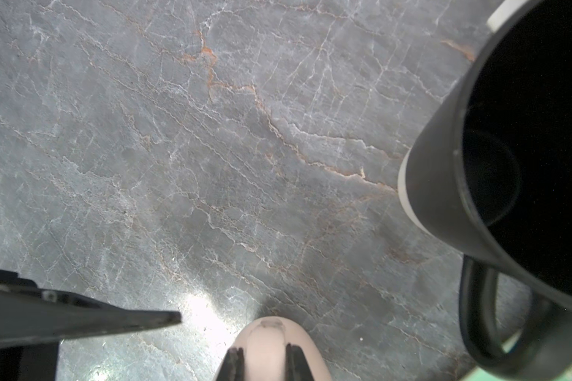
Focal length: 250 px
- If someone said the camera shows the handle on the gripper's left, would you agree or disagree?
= disagree
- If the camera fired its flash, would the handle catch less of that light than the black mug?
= no
